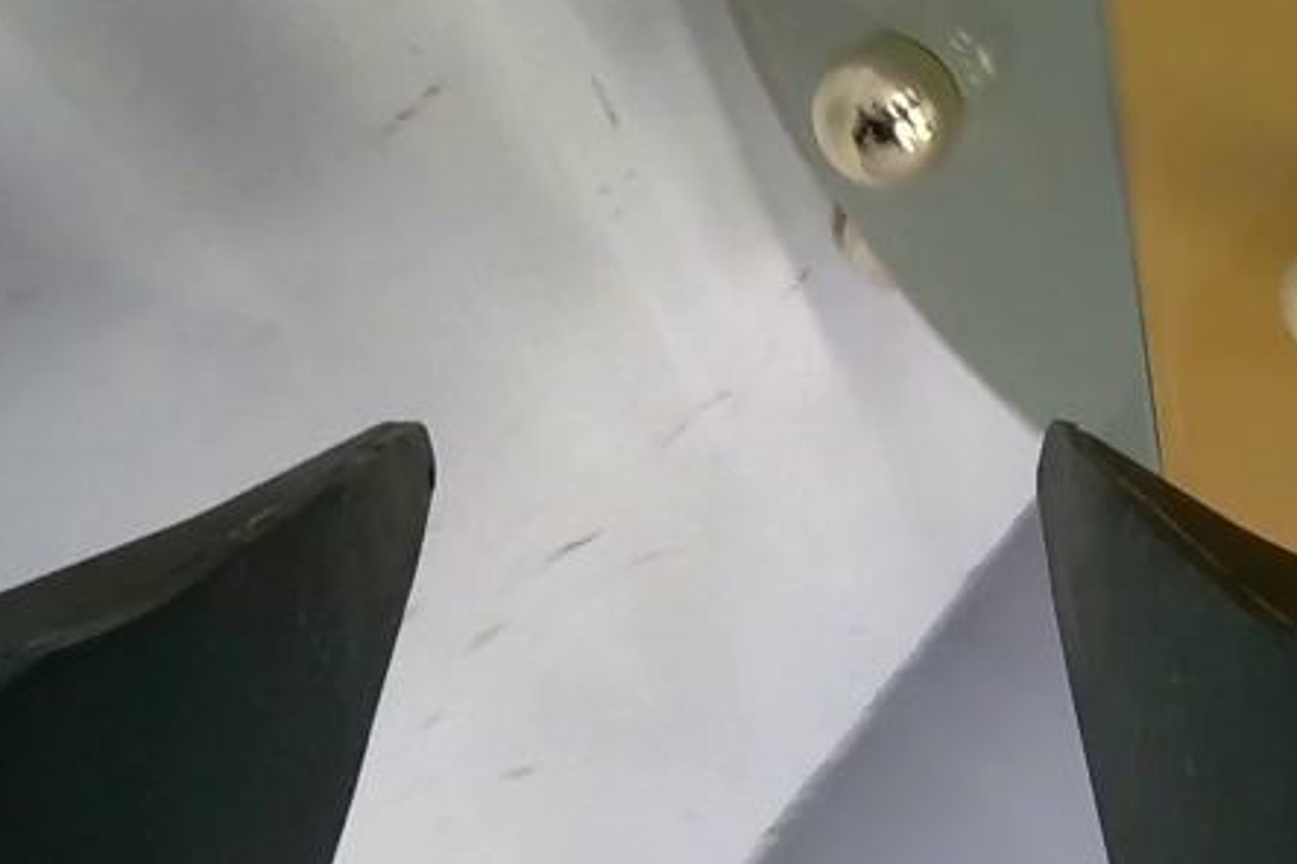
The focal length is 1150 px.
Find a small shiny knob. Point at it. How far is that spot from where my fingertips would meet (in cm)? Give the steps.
Where the fingertips would meet: pixel (731, 453), depth ≈ 14.9 cm
Small shiny knob: pixel (885, 109), depth ≈ 17.7 cm
Forward = object depth - fingertip depth = 17.7 - 14.9 = 2.8 cm
Right of the fingertips ≈ 2.3 cm
Down from the fingertips ≈ -5.0 cm
Straight-line distance = √(forward² + right² + down²) = √(2.8² + 2.3² + (-5.0)²) = 6.2 cm
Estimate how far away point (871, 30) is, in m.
0.182
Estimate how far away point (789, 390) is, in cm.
28.5
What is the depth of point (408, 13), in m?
0.183
